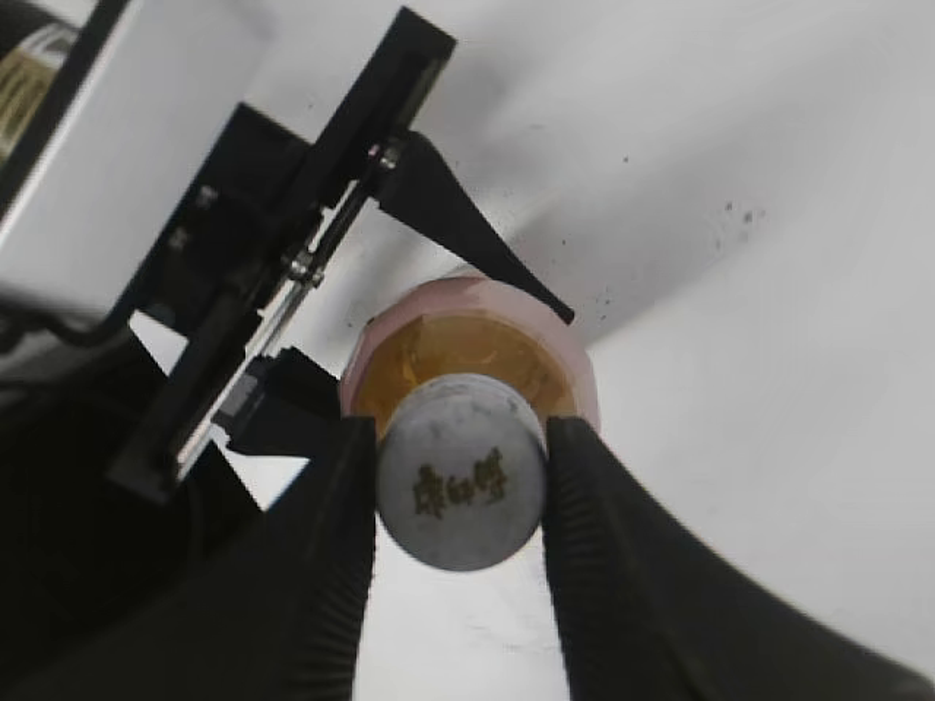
<question>In which direction and by how much should the end effector translate sideways to align with the cap?</question>
<answer>Left by 0.001 m</answer>
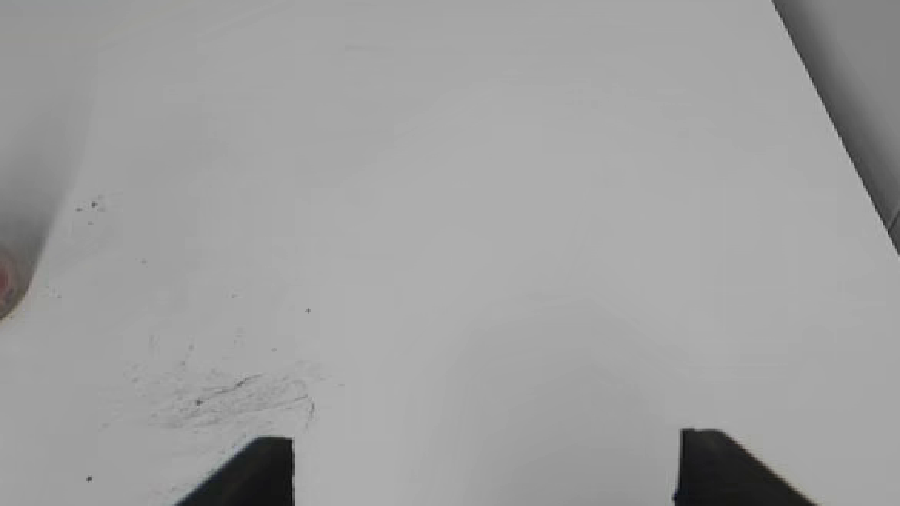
<question>In which direction and by how much should the end effector translate sideways to align with the bottle at x=8, y=282?</question>
<answer>Left by 0.271 m</answer>
